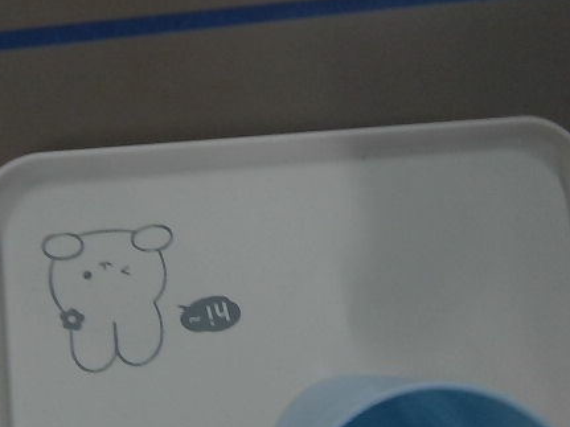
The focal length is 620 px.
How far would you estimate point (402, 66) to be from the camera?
33.1cm

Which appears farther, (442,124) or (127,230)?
(442,124)

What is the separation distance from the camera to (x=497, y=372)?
31.6 cm

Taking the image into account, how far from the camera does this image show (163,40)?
0.306 metres

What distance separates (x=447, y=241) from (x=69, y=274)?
0.187 meters

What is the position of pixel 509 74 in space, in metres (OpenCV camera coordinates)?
(0.122, -0.076, 0.344)

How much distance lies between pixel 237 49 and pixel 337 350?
0.159 m

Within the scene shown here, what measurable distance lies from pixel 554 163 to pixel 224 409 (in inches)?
8.41

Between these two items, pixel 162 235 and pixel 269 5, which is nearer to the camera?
pixel 162 235

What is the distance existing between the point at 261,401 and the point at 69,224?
0.122 m

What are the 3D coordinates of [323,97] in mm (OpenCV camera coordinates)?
(20, -60, 320)

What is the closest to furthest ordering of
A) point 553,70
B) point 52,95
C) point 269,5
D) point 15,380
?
point 15,380 → point 52,95 → point 269,5 → point 553,70

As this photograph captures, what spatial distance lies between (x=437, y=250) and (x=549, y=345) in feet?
0.243

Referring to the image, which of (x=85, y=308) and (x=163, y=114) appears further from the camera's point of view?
(x=163, y=114)

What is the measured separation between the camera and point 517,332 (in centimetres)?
32.2

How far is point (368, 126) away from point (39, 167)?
16.5 cm

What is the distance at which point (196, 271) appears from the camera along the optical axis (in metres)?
0.292

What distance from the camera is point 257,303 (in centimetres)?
29.6

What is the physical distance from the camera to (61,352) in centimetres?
27.4

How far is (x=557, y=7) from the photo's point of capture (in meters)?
0.356

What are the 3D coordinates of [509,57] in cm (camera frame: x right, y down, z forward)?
(12.3, -8.6, 34.5)

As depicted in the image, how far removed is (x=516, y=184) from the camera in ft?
1.093

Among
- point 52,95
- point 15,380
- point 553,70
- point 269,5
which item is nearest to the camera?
point 15,380
